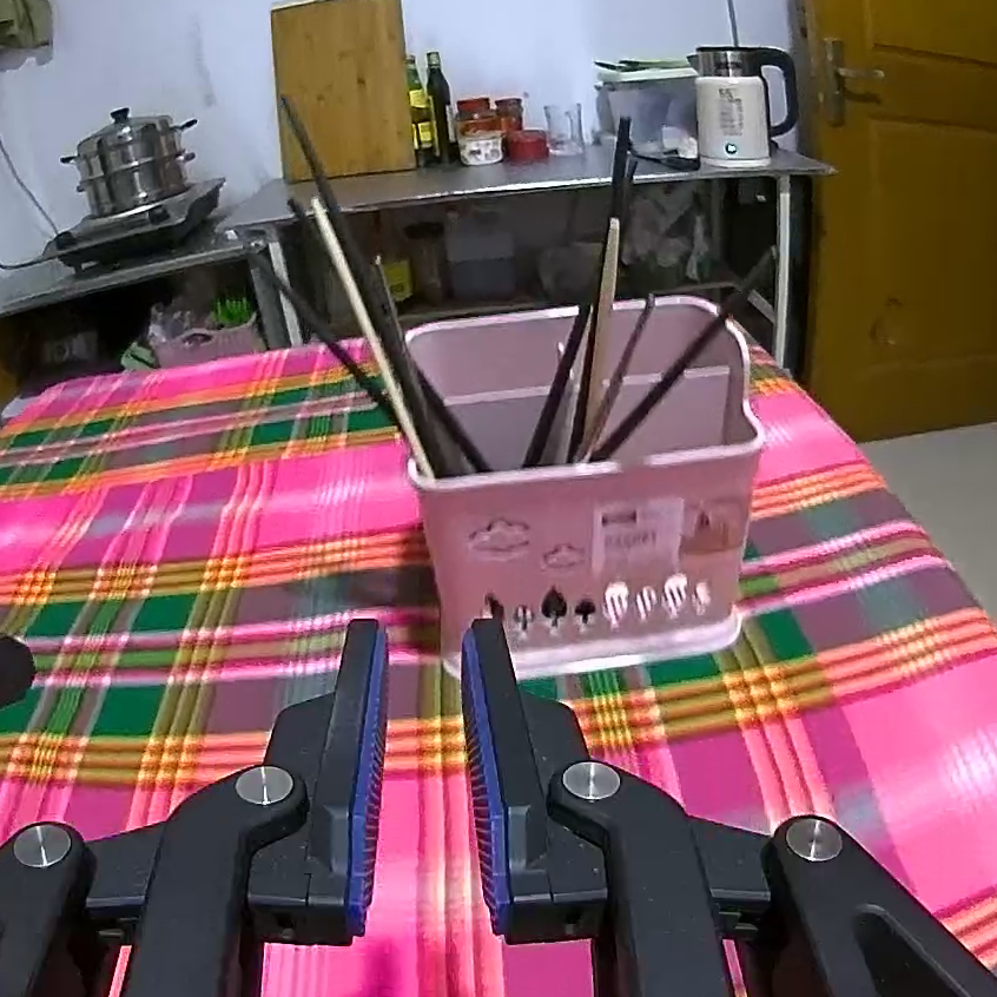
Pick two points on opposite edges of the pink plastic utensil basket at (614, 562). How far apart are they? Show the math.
Actual size ≈ 13.8 cm
Edges: (420, 505), (755, 471)
Apparent size = sqrt((755 - 420)^2 + (505 - 471)^2) = 337 px
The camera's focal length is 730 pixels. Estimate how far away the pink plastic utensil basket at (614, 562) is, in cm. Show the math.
Distance from the camera = focal length * actual size / apparent size = 730 * 13.8 / 337 = 29.9 cm
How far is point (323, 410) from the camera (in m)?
0.593
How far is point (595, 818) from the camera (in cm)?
7.4
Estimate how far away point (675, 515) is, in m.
0.285
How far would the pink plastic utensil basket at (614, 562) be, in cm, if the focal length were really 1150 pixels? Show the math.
Distance from the camera = focal length * actual size / apparent size = 1150 * 13.8 / 337 = 47.1 cm
